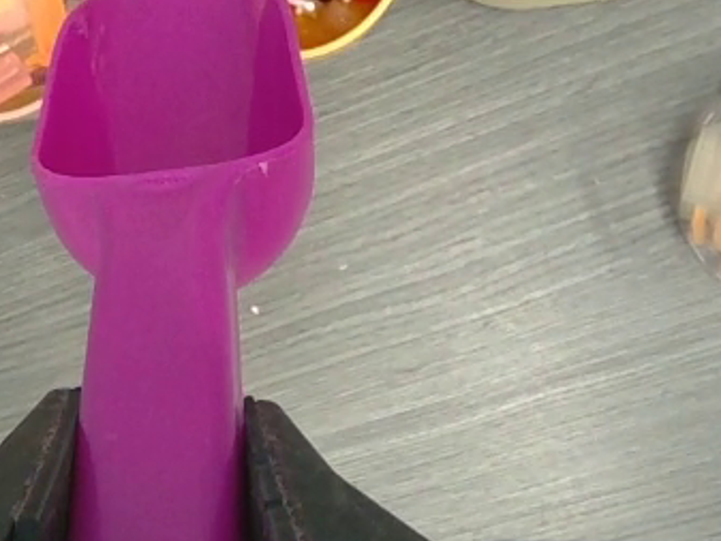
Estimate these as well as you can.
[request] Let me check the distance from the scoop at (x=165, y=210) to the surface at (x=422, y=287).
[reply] 213mm
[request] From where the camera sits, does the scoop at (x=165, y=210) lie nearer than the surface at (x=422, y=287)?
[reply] Yes
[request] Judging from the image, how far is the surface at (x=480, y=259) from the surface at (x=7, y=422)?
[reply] 195mm
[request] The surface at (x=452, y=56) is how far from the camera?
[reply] 339mm
